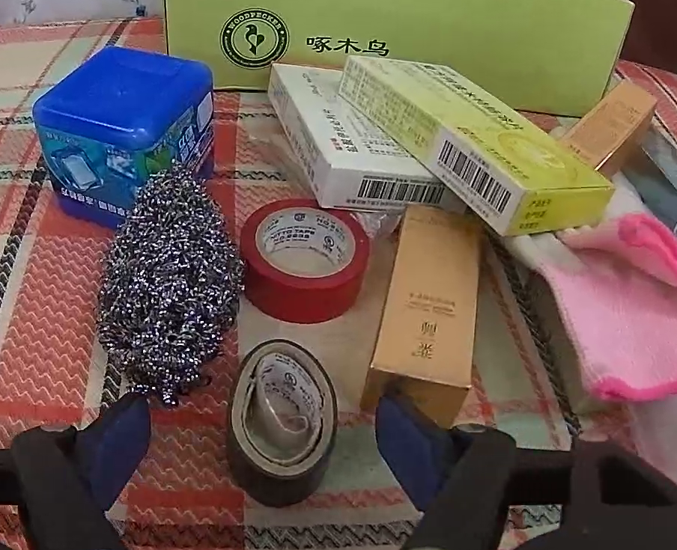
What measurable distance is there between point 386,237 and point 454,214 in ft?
0.10

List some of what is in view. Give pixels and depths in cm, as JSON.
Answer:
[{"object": "dark tape roll", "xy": [281, 446], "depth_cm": 14.2}]

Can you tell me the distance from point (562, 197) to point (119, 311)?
6.16 inches

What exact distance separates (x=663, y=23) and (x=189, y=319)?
556 millimetres

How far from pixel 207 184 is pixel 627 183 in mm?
220

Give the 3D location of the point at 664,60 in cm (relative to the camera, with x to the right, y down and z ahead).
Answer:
(35.6, -22.1, 48.8)

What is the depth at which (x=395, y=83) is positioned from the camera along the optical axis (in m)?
0.23

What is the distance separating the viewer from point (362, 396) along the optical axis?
17.2cm

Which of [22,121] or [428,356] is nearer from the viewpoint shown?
[428,356]

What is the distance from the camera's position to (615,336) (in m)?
0.16

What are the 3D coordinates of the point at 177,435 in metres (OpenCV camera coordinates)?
(-0.047, 0.048, 0.156)

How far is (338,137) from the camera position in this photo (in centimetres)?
21.8

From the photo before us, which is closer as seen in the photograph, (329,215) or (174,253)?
(174,253)

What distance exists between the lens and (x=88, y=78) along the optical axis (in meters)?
0.19

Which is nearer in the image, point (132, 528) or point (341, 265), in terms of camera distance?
point (132, 528)

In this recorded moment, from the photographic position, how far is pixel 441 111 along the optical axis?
0.710 ft

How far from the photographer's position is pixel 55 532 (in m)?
0.06

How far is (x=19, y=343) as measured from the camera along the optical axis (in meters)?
0.17
